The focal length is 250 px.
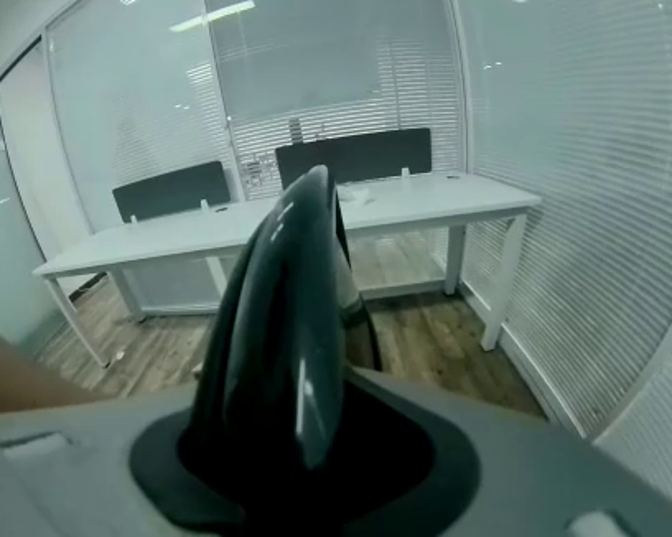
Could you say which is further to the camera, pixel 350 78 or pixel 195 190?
pixel 195 190

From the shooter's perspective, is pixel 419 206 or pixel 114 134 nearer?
pixel 419 206

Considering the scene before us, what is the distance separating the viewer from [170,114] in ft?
3.32

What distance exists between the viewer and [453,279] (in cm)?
152.5

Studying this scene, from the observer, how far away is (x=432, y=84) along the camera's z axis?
3.405ft

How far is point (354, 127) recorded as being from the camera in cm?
112.7

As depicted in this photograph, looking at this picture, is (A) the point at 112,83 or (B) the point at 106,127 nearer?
(A) the point at 112,83

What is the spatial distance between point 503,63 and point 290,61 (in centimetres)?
95.1

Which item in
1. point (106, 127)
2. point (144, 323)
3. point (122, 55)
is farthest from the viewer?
point (144, 323)

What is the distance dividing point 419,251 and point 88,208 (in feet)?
7.44

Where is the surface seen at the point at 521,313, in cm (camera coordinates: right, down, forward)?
(82.0, 20.9, 97.7)

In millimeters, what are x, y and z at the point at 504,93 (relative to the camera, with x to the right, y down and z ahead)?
(719, -702, 789)

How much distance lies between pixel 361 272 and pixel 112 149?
176.3cm

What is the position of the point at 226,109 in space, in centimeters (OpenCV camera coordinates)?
(-54.6, -81.0, 103.8)

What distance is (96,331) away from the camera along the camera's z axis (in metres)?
1.47

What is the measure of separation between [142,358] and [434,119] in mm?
2194

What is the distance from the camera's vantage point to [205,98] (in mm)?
997

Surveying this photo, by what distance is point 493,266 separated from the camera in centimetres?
120.6

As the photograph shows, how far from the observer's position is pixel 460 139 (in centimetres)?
117.0

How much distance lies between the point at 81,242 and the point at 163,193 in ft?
2.23

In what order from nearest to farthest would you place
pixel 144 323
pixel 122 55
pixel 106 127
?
pixel 122 55, pixel 106 127, pixel 144 323

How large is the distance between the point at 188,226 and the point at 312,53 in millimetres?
1017

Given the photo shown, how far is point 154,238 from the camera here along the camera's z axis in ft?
2.98
